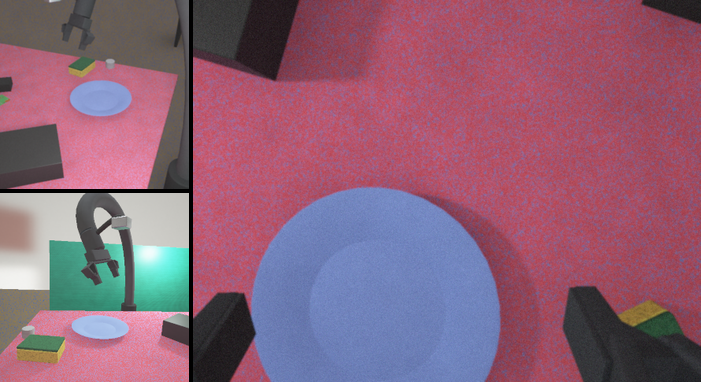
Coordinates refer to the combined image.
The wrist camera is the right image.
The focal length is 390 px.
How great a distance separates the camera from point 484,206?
0.328 metres

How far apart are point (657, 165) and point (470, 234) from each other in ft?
0.532

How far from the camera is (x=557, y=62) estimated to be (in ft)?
1.056

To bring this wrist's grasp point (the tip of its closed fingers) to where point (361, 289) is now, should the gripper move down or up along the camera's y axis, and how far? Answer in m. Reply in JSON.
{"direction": "down", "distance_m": 0.044}

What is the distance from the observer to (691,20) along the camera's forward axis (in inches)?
12.17

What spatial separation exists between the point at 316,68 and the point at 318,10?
52mm

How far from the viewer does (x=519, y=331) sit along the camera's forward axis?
325mm

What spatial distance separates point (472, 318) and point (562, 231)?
0.339 ft

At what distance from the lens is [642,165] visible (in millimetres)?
315

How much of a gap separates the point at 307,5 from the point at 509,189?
0.242 m

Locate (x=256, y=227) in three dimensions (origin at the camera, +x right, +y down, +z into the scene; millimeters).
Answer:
(-173, 34, 350)

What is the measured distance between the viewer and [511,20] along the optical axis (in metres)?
0.326

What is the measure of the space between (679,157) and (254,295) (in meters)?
0.372

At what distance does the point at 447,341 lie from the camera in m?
0.325

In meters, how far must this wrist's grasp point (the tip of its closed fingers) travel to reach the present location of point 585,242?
0.225

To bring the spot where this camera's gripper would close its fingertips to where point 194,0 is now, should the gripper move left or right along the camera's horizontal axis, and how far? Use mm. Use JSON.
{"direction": "left", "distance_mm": 180}

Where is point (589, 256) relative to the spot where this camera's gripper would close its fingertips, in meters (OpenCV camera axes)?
(0.131, 0.013, 0.185)

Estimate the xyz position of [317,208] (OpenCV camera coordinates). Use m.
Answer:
(-0.110, 0.015, 0.325)

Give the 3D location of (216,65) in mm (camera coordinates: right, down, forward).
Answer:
(-212, -115, 354)

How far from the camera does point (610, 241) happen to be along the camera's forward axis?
1.040 feet

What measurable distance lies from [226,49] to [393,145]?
0.144 meters

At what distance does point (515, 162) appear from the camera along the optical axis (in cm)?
32.5
